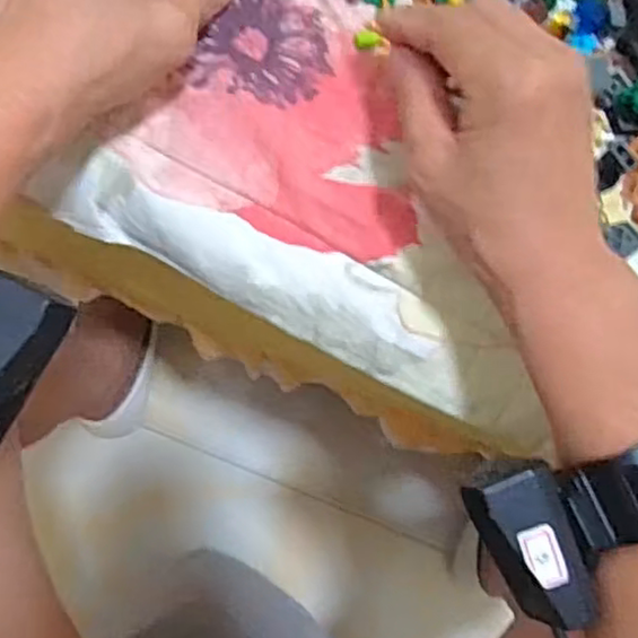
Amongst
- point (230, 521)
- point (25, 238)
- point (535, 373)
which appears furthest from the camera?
point (230, 521)

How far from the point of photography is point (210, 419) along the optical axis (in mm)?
815

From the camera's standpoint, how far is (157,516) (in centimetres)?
78.3

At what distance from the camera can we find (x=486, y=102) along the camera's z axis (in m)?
0.276

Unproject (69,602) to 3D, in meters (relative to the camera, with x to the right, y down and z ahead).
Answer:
(-0.248, 0.283, 0.734)

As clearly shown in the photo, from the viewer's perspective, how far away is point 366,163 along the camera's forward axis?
36.3 cm

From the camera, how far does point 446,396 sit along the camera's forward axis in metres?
0.372

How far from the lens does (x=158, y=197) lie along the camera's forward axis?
35.7 cm

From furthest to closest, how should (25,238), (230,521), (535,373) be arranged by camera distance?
(230,521)
(25,238)
(535,373)

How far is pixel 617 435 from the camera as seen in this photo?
11.17 inches

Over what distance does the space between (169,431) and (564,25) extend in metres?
0.578

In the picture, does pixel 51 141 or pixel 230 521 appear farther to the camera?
pixel 230 521

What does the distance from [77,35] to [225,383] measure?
1.844ft

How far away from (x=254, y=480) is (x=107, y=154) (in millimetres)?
518

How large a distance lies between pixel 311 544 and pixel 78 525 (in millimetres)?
243

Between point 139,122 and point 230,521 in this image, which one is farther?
point 230,521

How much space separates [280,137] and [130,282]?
0.728ft

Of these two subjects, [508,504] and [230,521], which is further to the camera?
[230,521]

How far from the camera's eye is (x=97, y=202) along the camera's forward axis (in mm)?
363

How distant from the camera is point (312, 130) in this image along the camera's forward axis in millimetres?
362

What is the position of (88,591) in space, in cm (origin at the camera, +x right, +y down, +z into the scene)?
(-23.2, 27.5, 74.3)

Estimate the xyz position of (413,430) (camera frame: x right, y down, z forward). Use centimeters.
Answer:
(6.9, 8.2, 53.2)

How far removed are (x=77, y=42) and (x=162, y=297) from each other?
0.865 ft
